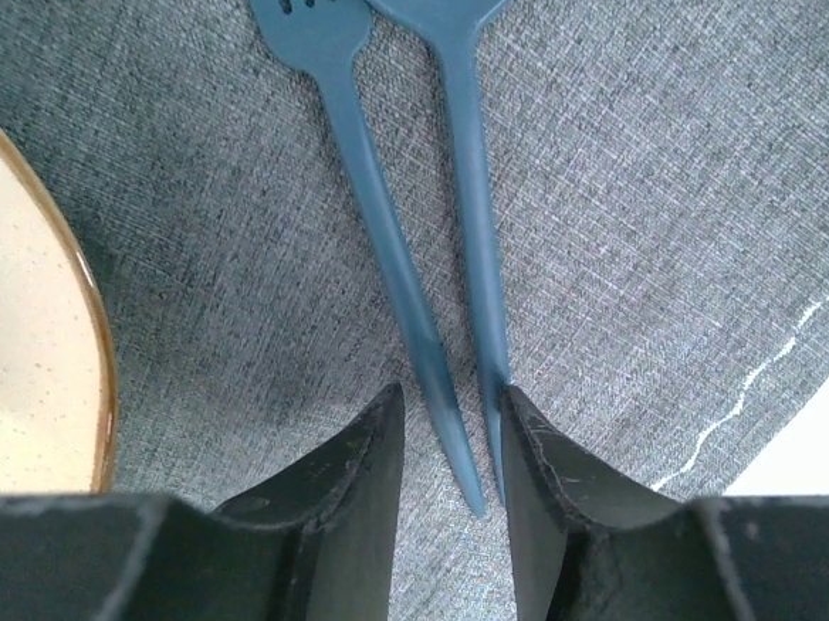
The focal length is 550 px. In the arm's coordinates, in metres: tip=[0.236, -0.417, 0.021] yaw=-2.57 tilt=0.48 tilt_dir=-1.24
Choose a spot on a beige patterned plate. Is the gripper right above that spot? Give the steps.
Beige patterned plate: at (58, 382)
Spot straight below the gripper: (449, 396)
Gap right in the image ≈ -0.087 m
Gap up in the image ≈ 0.020 m
Image right, in the arm's axes = (cos(yaw), sin(yaw)) = (cos(-2.57), sin(-2.57)) = (-0.841, -0.541)
Image up, in the arm's axes = (-sin(yaw), cos(yaw)) = (0.541, -0.841)
Move = gap right · image right + gap up · image up = -0.087 · (-0.841, -0.541) + 0.020 · (0.541, -0.841) = (0.084, 0.030) m
Goal = tip + move = (0.236, -0.417) + (0.084, 0.030) = (0.320, -0.387) m
Length of the move = √(0.084² + 0.030²) = 0.089 m
Lined up (within 0.02 m)? 0.089 ≥ 0.02, so no
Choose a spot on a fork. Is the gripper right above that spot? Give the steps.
Fork: at (317, 30)
Spot straight below the gripper: (449, 396)
Gap right in the image ≈ -0.026 m
Gap up in the image ≈ 0.088 m
Image right, in the arm's axes = (cos(yaw), sin(yaw)) = (cos(-2.57), sin(-2.57)) = (-0.841, -0.541)
Image up, in the arm's axes = (-sin(yaw), cos(yaw)) = (0.541, -0.841)
Move = gap right · image right + gap up · image up = -0.026 · (-0.841, -0.541) + 0.088 · (0.541, -0.841) = (0.069, -0.060) m
Goal = tip + move = (0.236, -0.417) + (0.069, -0.060) = (0.305, -0.477) m
Length of the move = √(0.069² + (-0.060)²) = 0.091 m
Lined up (within 0.02 m)? 0.091 ≥ 0.02, so no
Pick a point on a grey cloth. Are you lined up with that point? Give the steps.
Grey cloth: at (699, 148)
Spot straight below the gripper: (449, 396)
Gap right in the image ≈ 0.062 m
Gap up in the image ≈ 0.063 m
Image right, in the arm's axes = (cos(yaw), sin(yaw)) = (cos(-2.57), sin(-2.57)) = (-0.841, -0.541)
Image up, in the arm's axes = (-sin(yaw), cos(yaw)) = (0.541, -0.841)
Move = gap right · image right + gap up · image up = 0.062 · (-0.841, -0.541) + 0.063 · (0.541, -0.841) = (-0.018, -0.087) m
Goal = tip + move = (0.236, -0.417) + (-0.018, -0.087) = (0.218, -0.504) m
Length of the move = √((-0.018)² + (-0.087)²) = 0.089 m
Lined up (within 0.02 m)? 0.089 ≥ 0.02, so no
